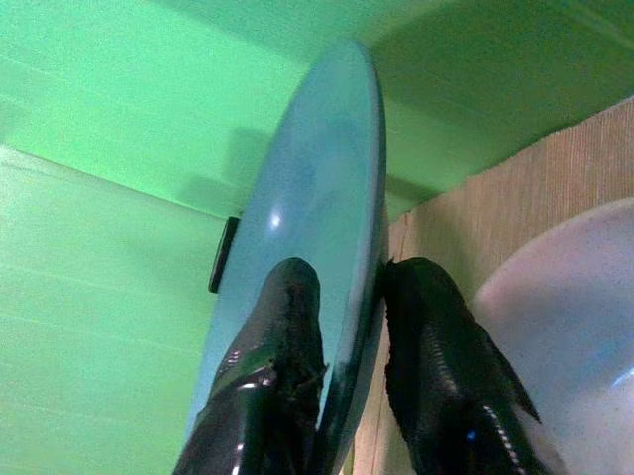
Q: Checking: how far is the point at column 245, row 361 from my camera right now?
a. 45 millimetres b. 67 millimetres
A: b.
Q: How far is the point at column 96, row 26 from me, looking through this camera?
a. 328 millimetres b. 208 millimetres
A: b.
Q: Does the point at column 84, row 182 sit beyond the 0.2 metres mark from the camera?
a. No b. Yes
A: b.
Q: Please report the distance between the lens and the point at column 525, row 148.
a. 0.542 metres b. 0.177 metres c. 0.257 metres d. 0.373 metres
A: c.
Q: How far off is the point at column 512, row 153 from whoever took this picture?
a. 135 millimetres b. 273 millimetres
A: b.
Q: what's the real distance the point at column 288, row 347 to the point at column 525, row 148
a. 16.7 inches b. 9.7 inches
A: b.
